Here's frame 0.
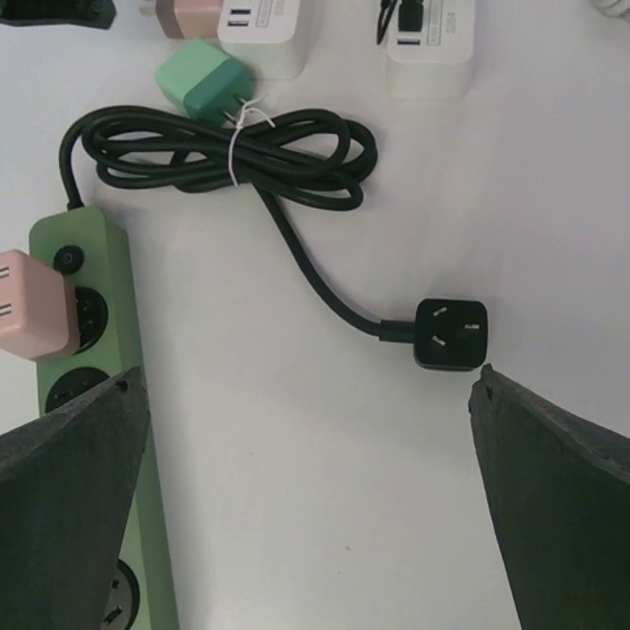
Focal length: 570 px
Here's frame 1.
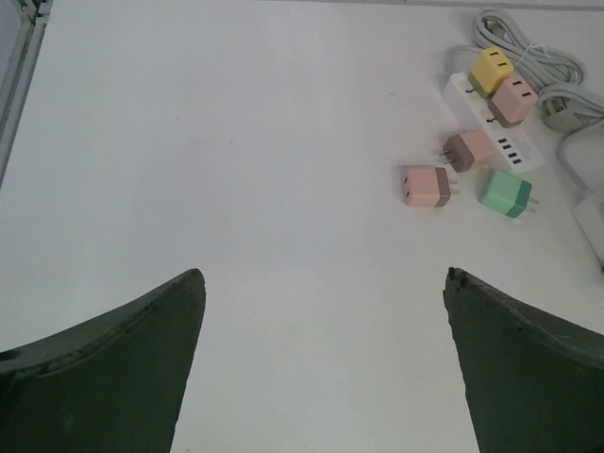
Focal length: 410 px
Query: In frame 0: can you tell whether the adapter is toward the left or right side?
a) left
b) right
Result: b
